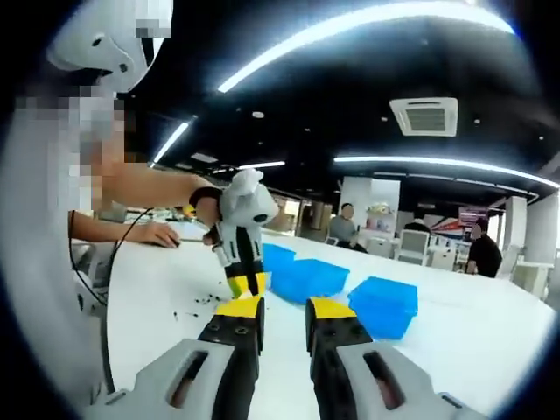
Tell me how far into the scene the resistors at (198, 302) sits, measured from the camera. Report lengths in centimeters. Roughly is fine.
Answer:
25
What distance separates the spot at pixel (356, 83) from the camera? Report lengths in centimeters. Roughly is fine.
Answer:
177
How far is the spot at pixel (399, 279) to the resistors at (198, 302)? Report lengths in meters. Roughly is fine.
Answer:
0.62
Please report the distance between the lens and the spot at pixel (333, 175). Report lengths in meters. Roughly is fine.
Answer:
5.01
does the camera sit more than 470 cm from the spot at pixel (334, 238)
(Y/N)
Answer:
N
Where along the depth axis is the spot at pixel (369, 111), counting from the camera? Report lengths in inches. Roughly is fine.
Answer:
88
